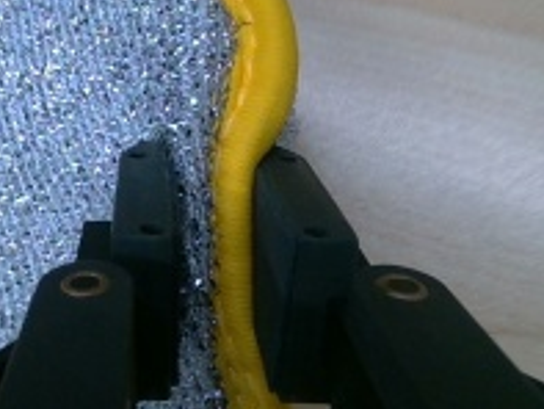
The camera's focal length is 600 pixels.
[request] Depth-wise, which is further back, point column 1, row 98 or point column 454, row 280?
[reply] point column 454, row 280
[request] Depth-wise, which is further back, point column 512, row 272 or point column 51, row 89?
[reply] point column 512, row 272
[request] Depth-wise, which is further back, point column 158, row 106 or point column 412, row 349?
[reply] point column 158, row 106
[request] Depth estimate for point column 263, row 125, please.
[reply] 0.096 meters
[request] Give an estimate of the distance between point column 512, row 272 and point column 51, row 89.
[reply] 0.098 meters
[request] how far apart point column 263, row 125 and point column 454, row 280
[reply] 0.060 meters
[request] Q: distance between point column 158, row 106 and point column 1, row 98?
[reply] 0.032 meters
